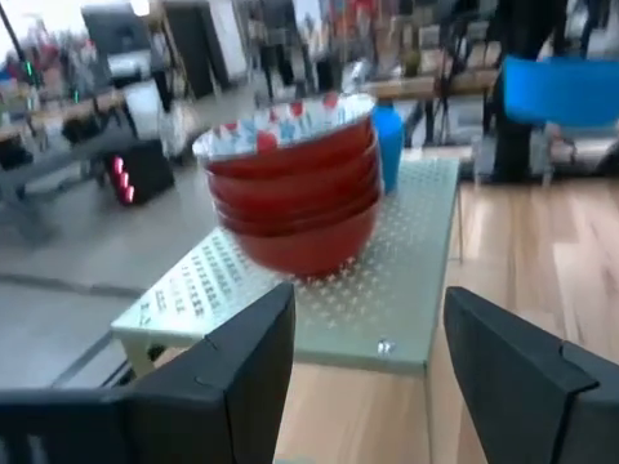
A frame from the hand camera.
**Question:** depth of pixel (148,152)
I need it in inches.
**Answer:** 146.4

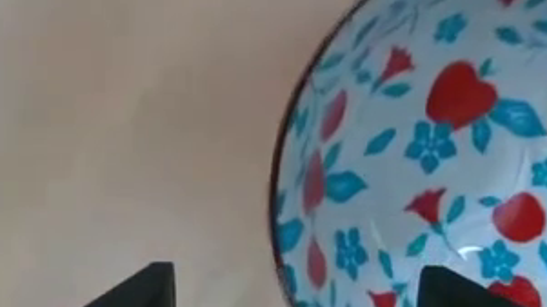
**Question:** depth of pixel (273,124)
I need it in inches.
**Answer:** 7.5

